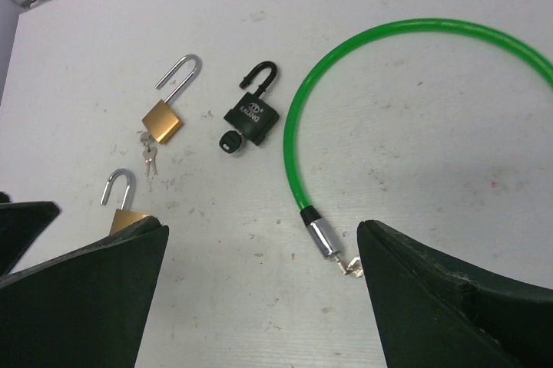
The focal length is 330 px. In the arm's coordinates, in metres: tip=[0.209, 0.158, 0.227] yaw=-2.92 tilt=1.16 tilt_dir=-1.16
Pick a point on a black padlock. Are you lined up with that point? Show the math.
Black padlock: pixel (253, 116)
Where the gripper would land if it went straight down: (347, 250)
Gap right in the image ~ -0.098 m
Gap up in the image ~ 0.160 m
Image right, in the arm's axes = (cos(yaw), sin(yaw)) = (cos(-2.92), sin(-2.92)) = (-0.976, -0.220)
Image up, in the arm's axes = (-sin(yaw), cos(yaw)) = (0.220, -0.976)
Move = gap right * image right + gap up * image up = -0.098 * (-0.976, -0.220) + 0.160 * (0.220, -0.976) = (0.131, -0.135) m
New position = tip + move = (0.209, 0.158) + (0.131, -0.135) = (0.340, 0.023) m
Length of the move = sqrt(0.131**2 + (-0.135)**2) = 0.188 m
Lined up (within 0.02 m)? 0.188 >= 0.02, so no
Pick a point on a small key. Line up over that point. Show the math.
Small key: pixel (150, 152)
Where the gripper would land if it went straight down: (347, 250)
Gap right in the image ~ -0.278 m
Gap up in the image ~ 0.147 m
Image right, in the arm's axes = (cos(yaw), sin(yaw)) = (cos(-2.92), sin(-2.92)) = (-0.976, -0.220)
Image up, in the arm's axes = (-sin(yaw), cos(yaw)) = (0.220, -0.976)
Move = gap right * image right + gap up * image up = -0.278 * (-0.976, -0.220) + 0.147 * (0.220, -0.976) = (0.304, -0.082) m
New position = tip + move = (0.209, 0.158) + (0.304, -0.082) = (0.513, 0.076) m
Length of the move = sqrt(0.304**2 + (-0.082)**2) = 0.315 m
Lined up before moving (within 0.02 m)? 0.315 >= 0.02, so no
